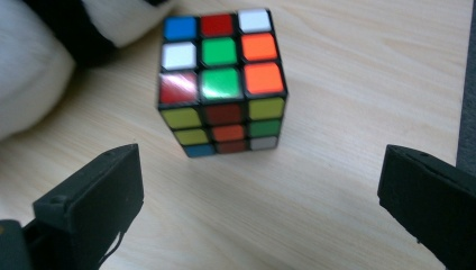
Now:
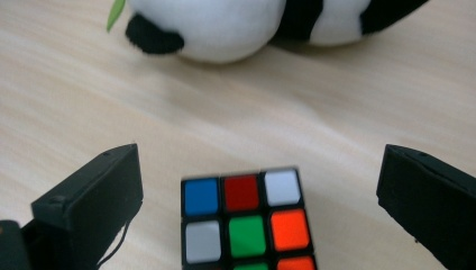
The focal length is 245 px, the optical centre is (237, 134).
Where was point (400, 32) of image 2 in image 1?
out of view
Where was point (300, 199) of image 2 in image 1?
[270, 28]
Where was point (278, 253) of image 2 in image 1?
[247, 62]
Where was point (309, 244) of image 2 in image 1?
[276, 56]
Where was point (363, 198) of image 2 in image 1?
[345, 85]
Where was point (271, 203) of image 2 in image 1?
[243, 30]
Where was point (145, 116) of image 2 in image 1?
hidden
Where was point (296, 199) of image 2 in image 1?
[267, 27]
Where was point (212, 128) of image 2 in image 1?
hidden
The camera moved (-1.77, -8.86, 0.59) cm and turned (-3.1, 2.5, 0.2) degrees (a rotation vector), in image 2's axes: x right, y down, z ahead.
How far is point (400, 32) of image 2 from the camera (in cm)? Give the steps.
Same point in image 1: out of view, so can't triangulate
Estimated depth ≈ 22.8 cm
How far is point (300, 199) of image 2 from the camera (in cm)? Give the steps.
Same point in image 1: (270, 28)
Lens distortion: small
With the camera's turn undone = (270, 28) rotated by (3.1, -2.5, -0.2) degrees = (259, 12)
Parallax in y = 12 - 199 = -187 px
Pixels from centre = 12 - 134 = -122 px
Depth = (focal length · move down - pixels from centre · move ahead) / parallax = (245 · (-8.86) - (-122) · 0.59) / (-187) = (-2170.7 - (-71.98)) / (-187) = -2098.72 / (-187) = 11.2 cm
